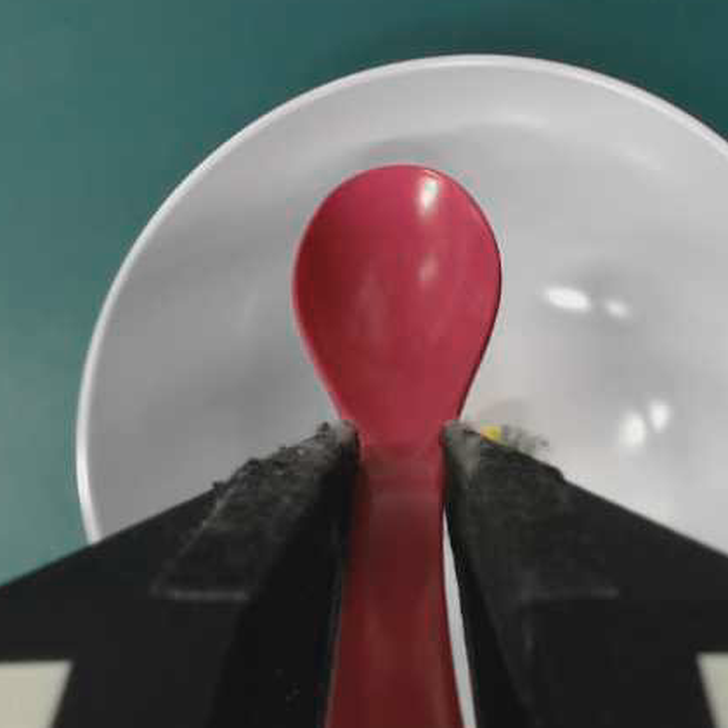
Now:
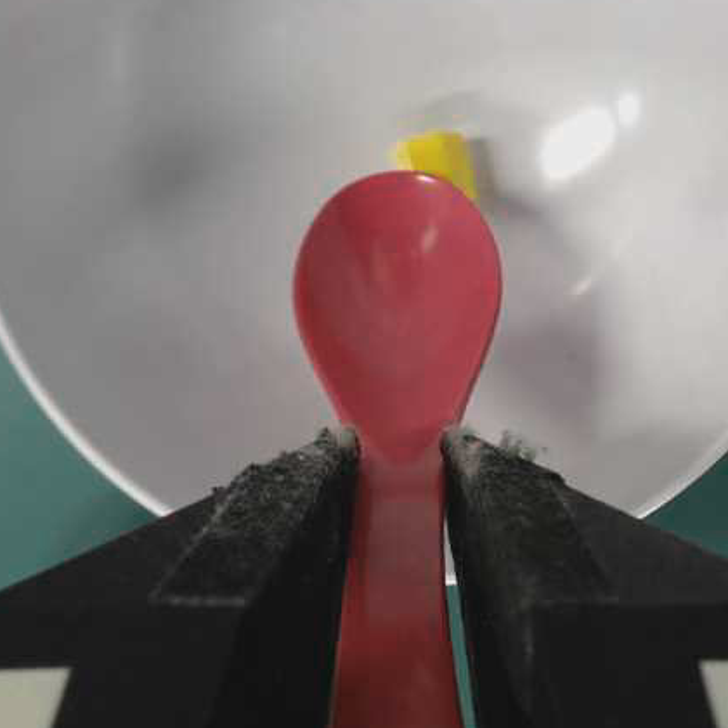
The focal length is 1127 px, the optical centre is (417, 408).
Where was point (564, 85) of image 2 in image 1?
[580, 458]
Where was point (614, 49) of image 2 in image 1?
[623, 433]
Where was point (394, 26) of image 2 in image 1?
hidden
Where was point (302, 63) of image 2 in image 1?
hidden
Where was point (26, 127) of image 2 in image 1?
[133, 432]
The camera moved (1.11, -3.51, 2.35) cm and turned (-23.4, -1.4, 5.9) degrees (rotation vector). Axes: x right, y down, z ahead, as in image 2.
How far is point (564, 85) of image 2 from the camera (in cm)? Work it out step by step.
In image 1: (580, 458)
Lens distortion: small
Corrected for the turn = (580, 458) rotated by (23.4, 1.4, -5.9) degrees = (601, -42)
Shift in y = -42 - 85 = -127 px
Pixels from centre = -42 - 408 = -450 px
Depth = (focal length * move down - pixels from centre * move ahead) / shift = (1127 * (-3.51) - (-450) * 2.35) / (-127) = (-3955.77 - (-1057.5)) / (-127) = -2898.27 / (-127) = 22.8 cm
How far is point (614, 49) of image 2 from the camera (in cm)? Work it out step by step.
In image 1: (623, 433)
Lens distortion: small
Corrected for the turn = (623, 433) rotated by (23.4, 1.4, -5.9) degrees = (647, -77)
Shift in y = -77 - 49 = -126 px
Pixels from centre = -77 - 408 = -485 px
Depth = (focal length * move down - pixels from centre * move ahead) / shift = (1127 * (-3.51) - (-485) * 2.35) / (-126) = (-3955.77 - (-1139.75)) / (-126) = -2816.02 / (-126) = 22.3 cm
